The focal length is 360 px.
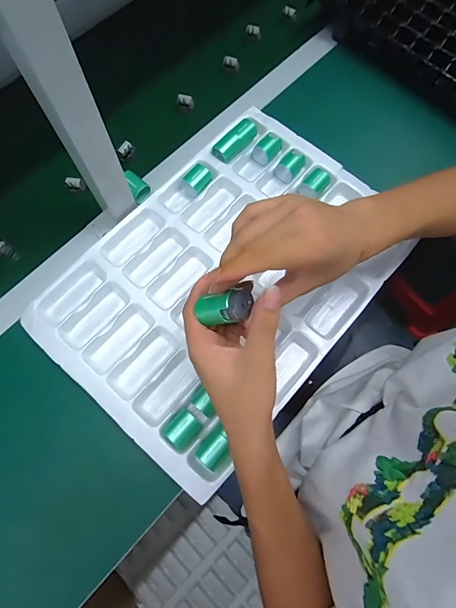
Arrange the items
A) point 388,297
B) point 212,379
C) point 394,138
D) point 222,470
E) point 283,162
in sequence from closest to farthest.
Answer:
point 212,379 → point 222,470 → point 283,162 → point 394,138 → point 388,297

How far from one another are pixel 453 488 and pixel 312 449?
245 mm

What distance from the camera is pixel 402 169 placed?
62.6cm

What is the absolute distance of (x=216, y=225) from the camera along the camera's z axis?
0.493 m

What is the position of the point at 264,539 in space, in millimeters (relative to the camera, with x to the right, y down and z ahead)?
(32, 209, 317)

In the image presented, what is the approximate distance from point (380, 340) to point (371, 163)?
316 millimetres

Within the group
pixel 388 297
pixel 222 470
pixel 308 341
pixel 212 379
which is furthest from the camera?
pixel 388 297

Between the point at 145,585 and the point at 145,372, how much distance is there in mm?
720

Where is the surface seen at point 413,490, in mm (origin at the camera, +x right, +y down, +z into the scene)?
(145, 145, 279)

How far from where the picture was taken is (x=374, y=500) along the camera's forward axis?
28.5 cm

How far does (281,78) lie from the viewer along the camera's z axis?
0.658m

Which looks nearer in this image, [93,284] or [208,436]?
[208,436]

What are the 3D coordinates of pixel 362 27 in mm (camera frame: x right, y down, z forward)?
(212, -435, 561)

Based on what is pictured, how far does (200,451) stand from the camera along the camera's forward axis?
1.304 feet

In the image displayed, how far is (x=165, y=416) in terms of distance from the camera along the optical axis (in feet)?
1.356

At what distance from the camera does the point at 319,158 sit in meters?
0.517

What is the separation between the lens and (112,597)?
83.3 centimetres

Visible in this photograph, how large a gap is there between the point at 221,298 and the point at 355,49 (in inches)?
21.42

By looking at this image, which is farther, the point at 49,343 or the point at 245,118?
the point at 245,118

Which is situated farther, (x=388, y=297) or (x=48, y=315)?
(x=388, y=297)

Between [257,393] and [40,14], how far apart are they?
1.078 ft

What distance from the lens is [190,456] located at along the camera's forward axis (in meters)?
0.401

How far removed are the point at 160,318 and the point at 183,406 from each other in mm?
111
